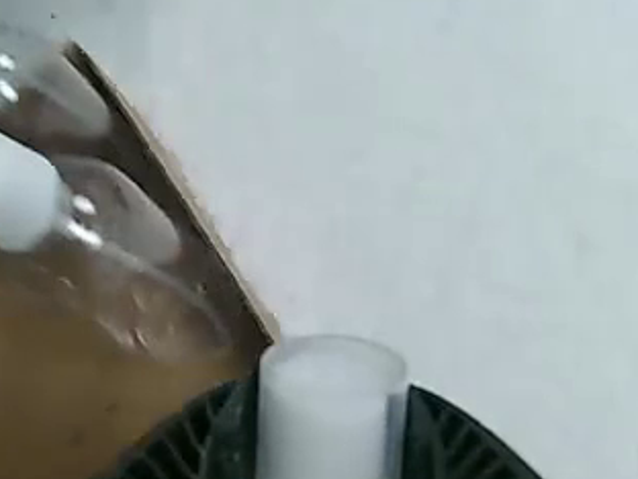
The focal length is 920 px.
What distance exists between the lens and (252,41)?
1.167 ft

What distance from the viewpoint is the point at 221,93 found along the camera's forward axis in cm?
35.1

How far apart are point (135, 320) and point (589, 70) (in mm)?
177

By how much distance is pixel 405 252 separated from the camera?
31.0cm

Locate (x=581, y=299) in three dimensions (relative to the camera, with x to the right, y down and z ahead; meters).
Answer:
(0.083, 0.019, 0.288)

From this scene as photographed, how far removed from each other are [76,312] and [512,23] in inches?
7.23

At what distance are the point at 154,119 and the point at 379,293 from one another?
0.113 metres

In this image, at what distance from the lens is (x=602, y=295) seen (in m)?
0.287

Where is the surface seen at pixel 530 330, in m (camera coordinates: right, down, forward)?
(0.067, 0.029, 0.288)

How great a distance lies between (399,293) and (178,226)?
80 mm

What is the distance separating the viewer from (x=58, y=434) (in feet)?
1.029

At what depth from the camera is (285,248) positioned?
1.058 feet

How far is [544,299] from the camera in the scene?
0.291 m

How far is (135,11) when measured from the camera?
374 millimetres

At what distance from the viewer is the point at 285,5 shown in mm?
358

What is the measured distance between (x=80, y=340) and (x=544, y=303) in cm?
16.0

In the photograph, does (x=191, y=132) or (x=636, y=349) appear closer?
(x=636, y=349)

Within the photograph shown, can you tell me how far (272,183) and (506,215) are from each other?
0.276ft

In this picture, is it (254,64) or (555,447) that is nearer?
(555,447)

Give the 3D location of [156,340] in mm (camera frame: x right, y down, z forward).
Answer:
(-56, 35, 317)
